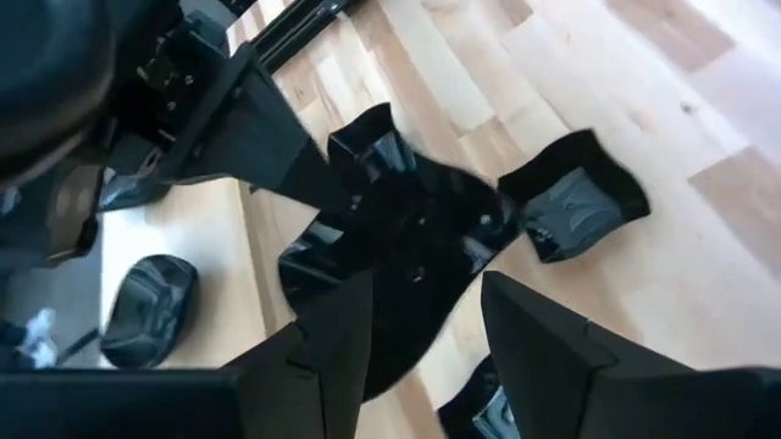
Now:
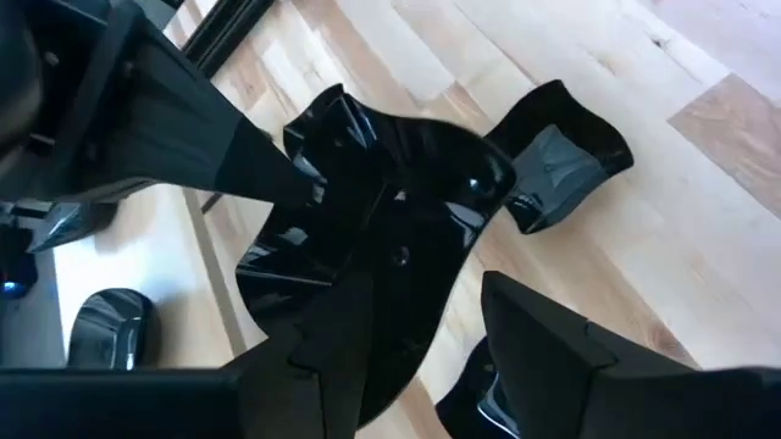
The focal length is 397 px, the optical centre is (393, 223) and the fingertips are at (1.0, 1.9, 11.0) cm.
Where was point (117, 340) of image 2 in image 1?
[157, 303]
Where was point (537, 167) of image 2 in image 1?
[560, 205]
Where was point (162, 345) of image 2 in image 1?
[199, 314]
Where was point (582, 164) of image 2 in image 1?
[602, 207]
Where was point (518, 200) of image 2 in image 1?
[536, 233]
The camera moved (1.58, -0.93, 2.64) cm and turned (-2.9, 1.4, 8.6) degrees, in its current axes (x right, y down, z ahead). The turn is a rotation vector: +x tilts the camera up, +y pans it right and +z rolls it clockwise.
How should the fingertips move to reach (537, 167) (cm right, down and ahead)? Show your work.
Match in image 1: (560, 205)
Lens distortion: small
With the camera's turn undone = (560, 205) rotated by (2.9, -1.4, -8.6) degrees = (544, 161)
Disparity in x = 544 − 537 = 7 px, too small to triangulate
Depth by eye ≈ 30.1 cm
Right of the camera = (x − centre x) × depth / focal length = (537 − 393) × 30.1 / 397 = 10.9 cm
Down from the camera = (y − centre y) × depth / focal length = (167 − 223) × 30.1 / 397 = -4.2 cm
Offset = (right, down, depth) − fingertips = (10.9, -4.2, 30.1) − (1.0, 1.9, 11.0) = (9.9, -6.1, 19.1) cm
Would the fingertips close on that exact spot? no
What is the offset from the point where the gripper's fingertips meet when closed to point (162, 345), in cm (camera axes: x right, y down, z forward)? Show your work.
Match in image 1: (199, 314)
Lens distortion: small
With the camera's turn undone = (199, 314) rotated by (2.9, -1.4, -8.6) degrees = (204, 323)
Disparity in x = 204 − 162 = 42 px
Pixels from centre = 204 − 393 = -189 px
Depth = (focal length × move right − pixels from centre × move ahead) / disparity = (397 × 1.58 − (-189) × 2.64) / 42 = (627.26 − (-498.96)) / 42 = 1126.22 / 42 = 26.8 cm
Right of the camera ≈ -15.7 cm
Down from the camera ≈ 8.4 cm
Offset = (right, down, depth) − fingertips = (-15.7, 8.4, 26.8) − (1.0, 1.9, 11.0) = (-16.7, 6.5, 15.8) cm
Would the fingertips close on that exact spot? no
